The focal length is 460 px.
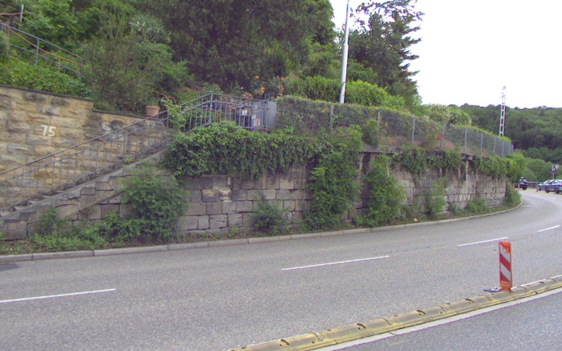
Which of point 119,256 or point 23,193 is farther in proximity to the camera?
point 23,193

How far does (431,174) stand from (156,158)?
12.7 metres

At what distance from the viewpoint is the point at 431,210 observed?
18.9 meters

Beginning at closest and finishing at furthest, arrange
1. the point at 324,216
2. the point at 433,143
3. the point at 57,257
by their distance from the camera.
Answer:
the point at 57,257, the point at 324,216, the point at 433,143

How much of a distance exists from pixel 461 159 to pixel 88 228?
56.8 ft

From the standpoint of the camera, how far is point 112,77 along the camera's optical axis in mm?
11867

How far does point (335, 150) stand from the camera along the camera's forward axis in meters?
13.8

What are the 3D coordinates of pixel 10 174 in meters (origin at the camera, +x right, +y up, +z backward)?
(-5.43, 0.01, -8.67)

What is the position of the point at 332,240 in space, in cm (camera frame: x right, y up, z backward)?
(126, -158, -1196)

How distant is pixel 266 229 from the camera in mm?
12348

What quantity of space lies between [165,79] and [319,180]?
235 inches

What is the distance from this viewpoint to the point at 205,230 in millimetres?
11204

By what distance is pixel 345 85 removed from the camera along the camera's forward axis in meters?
21.4

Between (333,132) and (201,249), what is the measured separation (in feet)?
20.3

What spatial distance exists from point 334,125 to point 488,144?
579 inches

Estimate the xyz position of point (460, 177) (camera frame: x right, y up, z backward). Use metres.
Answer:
(7.90, -0.10, -21.92)

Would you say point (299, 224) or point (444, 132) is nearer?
point (299, 224)

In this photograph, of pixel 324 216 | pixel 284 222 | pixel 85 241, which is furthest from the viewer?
pixel 324 216

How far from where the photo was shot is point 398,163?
17.3 metres

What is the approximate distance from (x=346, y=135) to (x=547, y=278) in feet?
27.7

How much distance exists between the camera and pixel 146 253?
9282 millimetres

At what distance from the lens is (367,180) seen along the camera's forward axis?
622 inches
